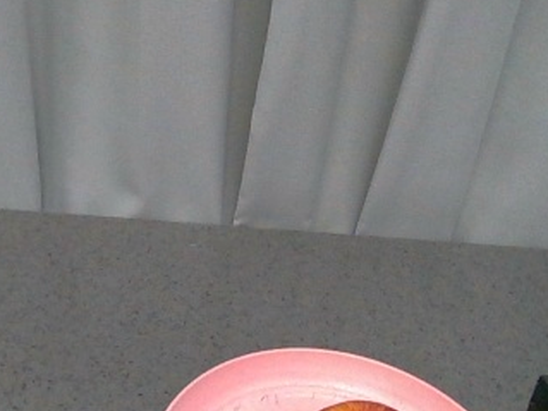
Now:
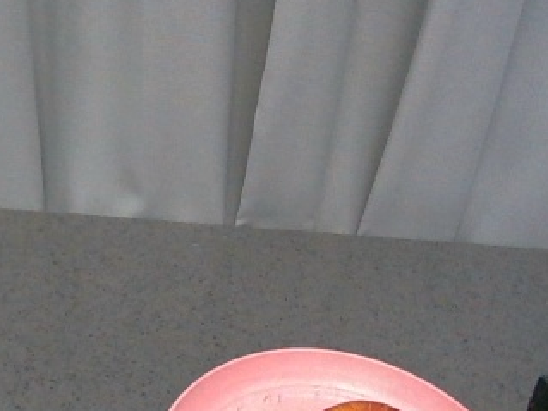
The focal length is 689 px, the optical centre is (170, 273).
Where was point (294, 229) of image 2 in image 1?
[292, 229]
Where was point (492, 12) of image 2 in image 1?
[488, 12]
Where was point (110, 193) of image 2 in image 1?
[108, 193]
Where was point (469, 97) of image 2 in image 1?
[466, 96]
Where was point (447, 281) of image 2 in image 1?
[445, 280]
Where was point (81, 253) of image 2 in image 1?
[79, 253]
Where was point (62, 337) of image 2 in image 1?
[60, 338]
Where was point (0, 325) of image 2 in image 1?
out of view
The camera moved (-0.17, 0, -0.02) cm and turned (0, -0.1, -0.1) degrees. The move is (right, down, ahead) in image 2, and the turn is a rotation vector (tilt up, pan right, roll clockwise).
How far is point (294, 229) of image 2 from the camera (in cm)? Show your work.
In image 1: (292, 229)
Lens distortion: small
With the camera's turn undone = (292, 229) rotated by (0, 0.1, 0.1) degrees = (293, 229)
Shift in x = 293 - 294 = -1 px, too small to triangulate
Estimated depth: about 71.6 cm
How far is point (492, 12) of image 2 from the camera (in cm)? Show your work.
In image 1: (488, 12)
Lens distortion: small
With the camera's turn undone = (488, 12) rotated by (0, 0.1, 0.1) degrees = (490, 12)
Shift in x = 490 - 492 = -2 px, too small to triangulate
Estimated depth: about 57.4 cm
